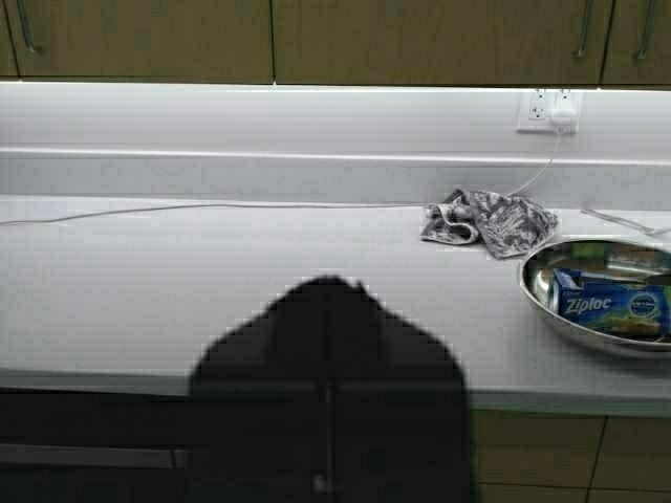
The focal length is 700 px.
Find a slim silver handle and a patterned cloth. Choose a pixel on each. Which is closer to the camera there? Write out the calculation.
Slim silver handle: at (36, 49), depth ≈ 86.8 cm
Patterned cloth: at (511, 224), depth ≈ 114.0 cm
Depths: 86.8 < 114.0
Closer: slim silver handle
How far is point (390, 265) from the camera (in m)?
1.078
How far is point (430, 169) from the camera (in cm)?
123.8
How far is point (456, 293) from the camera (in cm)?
100.5
